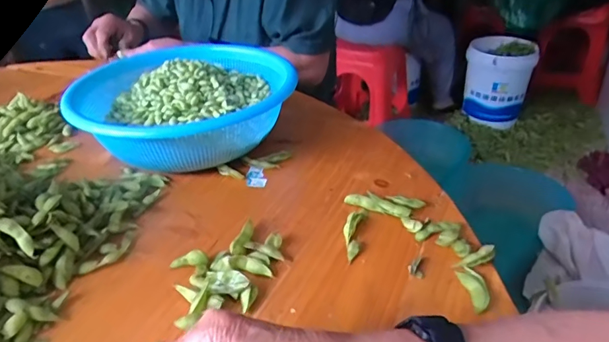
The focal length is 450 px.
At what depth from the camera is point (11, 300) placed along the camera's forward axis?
367mm

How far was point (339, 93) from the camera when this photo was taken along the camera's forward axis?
2260 mm

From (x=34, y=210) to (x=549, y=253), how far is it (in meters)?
1.330

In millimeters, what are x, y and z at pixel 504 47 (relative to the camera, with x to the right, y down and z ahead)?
(1031, -637, 2290)

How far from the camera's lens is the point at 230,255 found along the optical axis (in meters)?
0.412

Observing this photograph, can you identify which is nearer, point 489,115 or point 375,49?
point 375,49

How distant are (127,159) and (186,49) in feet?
0.762

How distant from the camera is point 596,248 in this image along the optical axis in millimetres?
1296

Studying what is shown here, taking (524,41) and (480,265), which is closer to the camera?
(480,265)

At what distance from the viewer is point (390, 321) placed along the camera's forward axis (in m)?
0.373

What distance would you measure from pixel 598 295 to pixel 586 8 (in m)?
1.888

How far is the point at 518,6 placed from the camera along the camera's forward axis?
218.1 centimetres

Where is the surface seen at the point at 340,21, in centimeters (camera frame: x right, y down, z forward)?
(15.3, -63.5, 189.1)

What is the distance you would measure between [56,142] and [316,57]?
0.440 metres

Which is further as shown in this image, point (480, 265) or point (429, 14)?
point (429, 14)

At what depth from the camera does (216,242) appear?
44.8 cm

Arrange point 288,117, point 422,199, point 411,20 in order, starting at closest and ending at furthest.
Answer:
point 422,199 < point 288,117 < point 411,20

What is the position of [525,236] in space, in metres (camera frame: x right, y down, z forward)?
(0.700, 0.206, 1.412)

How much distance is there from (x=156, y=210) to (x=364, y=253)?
0.238m

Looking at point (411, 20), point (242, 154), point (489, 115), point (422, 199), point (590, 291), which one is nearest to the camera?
point (422, 199)

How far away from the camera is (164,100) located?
581 mm

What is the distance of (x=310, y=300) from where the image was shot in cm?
38.5

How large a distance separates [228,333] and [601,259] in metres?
1.392
